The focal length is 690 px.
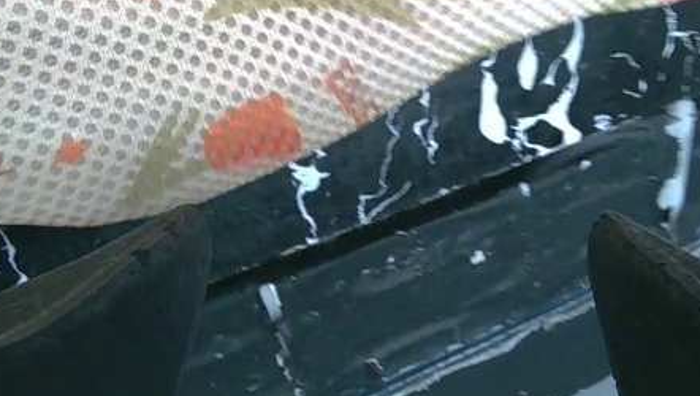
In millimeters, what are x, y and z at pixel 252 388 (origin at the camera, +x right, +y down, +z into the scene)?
(-32, 64, 240)

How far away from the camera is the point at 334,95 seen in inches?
5.74

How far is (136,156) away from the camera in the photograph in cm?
13.9

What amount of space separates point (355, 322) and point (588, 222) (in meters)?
0.099

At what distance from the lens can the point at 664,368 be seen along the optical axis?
0.106 metres

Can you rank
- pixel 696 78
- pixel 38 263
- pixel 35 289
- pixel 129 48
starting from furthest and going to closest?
pixel 696 78, pixel 38 263, pixel 129 48, pixel 35 289

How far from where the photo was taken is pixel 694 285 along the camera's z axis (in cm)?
9.6

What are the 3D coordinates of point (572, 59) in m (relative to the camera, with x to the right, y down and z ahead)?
(0.074, -0.046, 0.221)

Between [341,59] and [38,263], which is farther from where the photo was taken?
[38,263]

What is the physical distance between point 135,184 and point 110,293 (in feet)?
0.130

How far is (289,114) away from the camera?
0.144 meters

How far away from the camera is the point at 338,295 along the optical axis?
0.235m

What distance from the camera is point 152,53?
0.130 metres

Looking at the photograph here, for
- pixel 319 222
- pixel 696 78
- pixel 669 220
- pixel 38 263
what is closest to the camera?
pixel 38 263

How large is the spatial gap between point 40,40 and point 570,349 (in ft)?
0.794

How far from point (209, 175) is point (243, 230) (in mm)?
64

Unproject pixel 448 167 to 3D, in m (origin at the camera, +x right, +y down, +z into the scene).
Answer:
(0.033, -0.010, 0.224)

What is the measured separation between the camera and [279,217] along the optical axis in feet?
0.690

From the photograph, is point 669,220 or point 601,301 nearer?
point 601,301

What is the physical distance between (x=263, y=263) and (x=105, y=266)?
0.106 metres

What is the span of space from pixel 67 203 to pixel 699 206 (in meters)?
0.249

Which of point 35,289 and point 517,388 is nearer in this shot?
point 35,289

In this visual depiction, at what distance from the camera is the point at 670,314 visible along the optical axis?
0.339 ft
